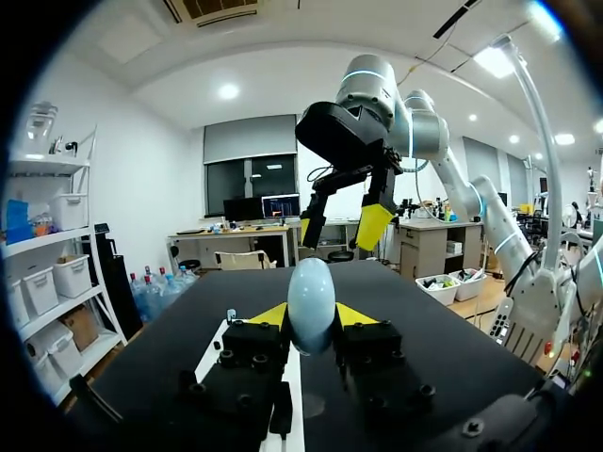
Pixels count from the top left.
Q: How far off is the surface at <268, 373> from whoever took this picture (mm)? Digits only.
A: 68
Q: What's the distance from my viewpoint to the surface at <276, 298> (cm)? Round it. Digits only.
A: 49
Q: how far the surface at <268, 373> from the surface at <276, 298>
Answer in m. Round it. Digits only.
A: 0.44
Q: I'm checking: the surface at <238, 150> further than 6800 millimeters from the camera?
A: No.
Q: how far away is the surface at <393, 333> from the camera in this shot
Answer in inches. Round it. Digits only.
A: 3
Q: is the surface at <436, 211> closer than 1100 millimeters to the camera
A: No.
